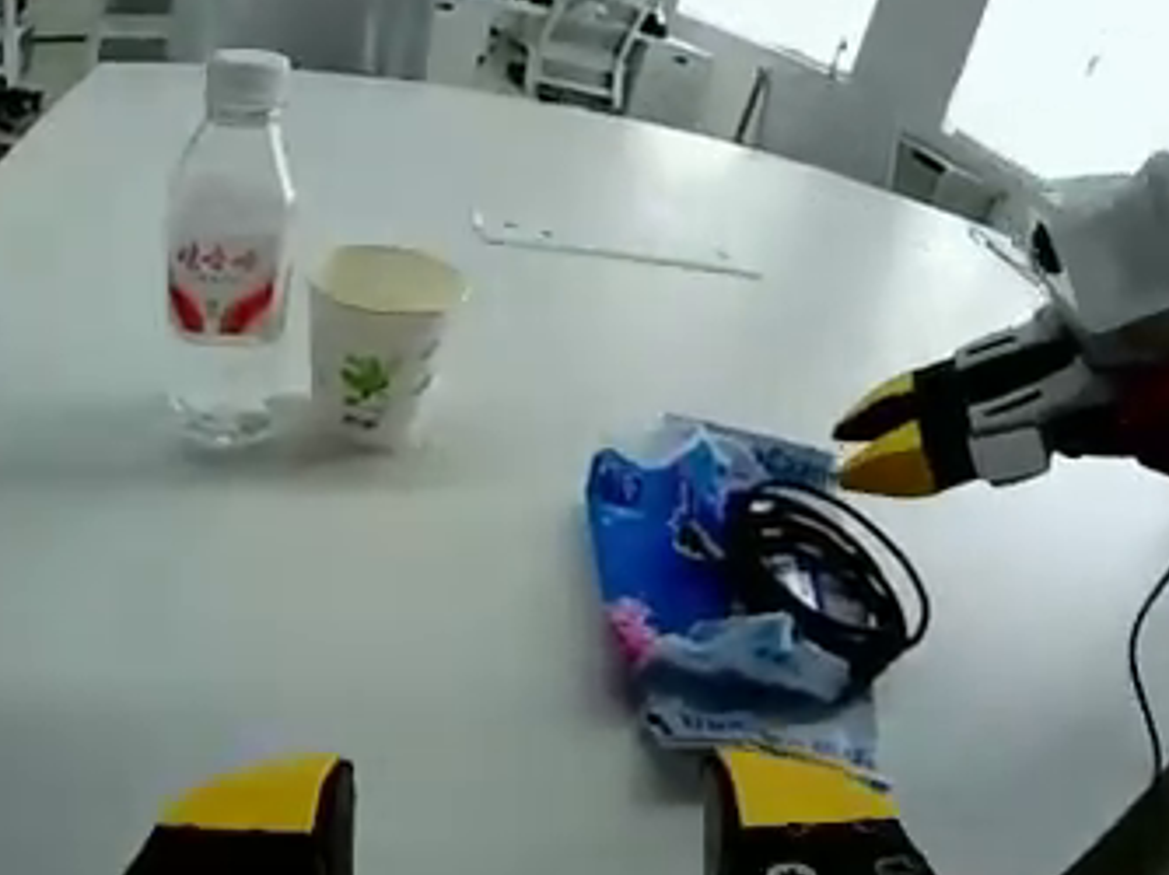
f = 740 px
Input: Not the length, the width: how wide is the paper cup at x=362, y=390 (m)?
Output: Approximately 0.059 meters.
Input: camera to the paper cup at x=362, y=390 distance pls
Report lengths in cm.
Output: Approximately 32.4 centimeters.
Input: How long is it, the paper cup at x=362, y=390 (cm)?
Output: Approximately 9.2 centimeters.
